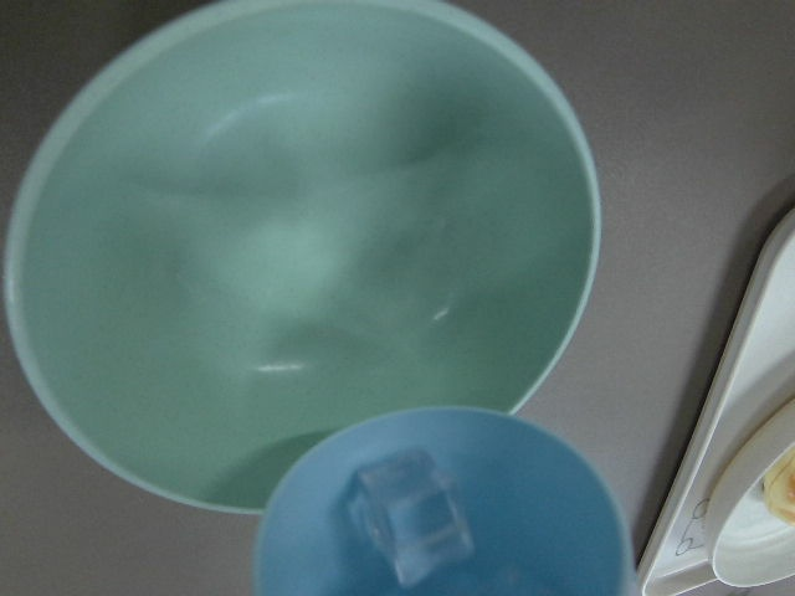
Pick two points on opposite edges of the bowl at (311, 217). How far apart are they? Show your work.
Physical size ≈ 14.8 cm
Opposite edges: (15, 345), (575, 122)
Size in pixels = √((575 − 15)² + (345 − 122)²) = 603 px
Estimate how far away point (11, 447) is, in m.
0.19
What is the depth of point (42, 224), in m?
0.13
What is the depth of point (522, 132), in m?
0.16
